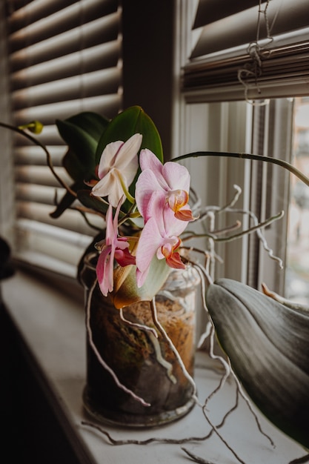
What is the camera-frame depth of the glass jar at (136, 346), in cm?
69.2
